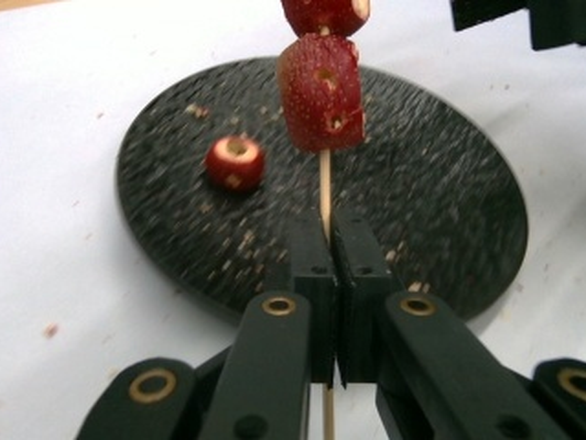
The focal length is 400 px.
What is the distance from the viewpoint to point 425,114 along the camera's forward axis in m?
0.257

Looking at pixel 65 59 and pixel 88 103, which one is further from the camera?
pixel 65 59

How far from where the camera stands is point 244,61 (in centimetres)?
26.6

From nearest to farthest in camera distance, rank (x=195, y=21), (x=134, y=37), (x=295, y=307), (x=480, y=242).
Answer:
(x=295, y=307) → (x=480, y=242) → (x=134, y=37) → (x=195, y=21)

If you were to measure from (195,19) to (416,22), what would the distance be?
0.713 feet

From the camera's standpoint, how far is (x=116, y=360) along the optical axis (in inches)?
5.96

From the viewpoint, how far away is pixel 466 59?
1.177 feet

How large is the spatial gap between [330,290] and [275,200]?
0.432ft

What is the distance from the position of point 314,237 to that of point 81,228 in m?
0.149

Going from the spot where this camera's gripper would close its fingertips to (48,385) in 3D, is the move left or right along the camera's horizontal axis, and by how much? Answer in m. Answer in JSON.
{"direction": "left", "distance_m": 0.097}

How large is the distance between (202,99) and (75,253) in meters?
0.116

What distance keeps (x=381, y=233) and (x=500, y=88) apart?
216 mm

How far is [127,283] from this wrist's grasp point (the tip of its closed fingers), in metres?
0.102

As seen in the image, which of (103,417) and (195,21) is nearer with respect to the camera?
(103,417)

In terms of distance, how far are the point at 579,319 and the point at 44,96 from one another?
328mm

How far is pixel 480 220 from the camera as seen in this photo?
20.1cm

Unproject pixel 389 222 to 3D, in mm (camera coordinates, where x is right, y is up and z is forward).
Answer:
(49, -1, 203)

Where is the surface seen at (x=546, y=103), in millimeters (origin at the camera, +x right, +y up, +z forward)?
(204, 94, 322)

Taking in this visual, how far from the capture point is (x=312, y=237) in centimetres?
8.6

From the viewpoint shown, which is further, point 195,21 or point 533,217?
point 195,21

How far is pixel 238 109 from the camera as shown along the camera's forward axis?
244mm

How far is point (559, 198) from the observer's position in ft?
0.808

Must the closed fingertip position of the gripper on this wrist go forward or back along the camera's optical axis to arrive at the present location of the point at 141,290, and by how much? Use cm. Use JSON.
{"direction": "forward", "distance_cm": 5.8}

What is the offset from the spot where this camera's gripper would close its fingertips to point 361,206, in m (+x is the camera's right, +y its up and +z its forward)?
(0.029, 0.015, 0.096)

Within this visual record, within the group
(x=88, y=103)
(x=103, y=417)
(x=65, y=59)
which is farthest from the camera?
(x=65, y=59)

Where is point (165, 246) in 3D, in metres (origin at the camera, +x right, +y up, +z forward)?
(-0.053, -0.011, 0.163)

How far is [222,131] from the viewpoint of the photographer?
9.13 inches
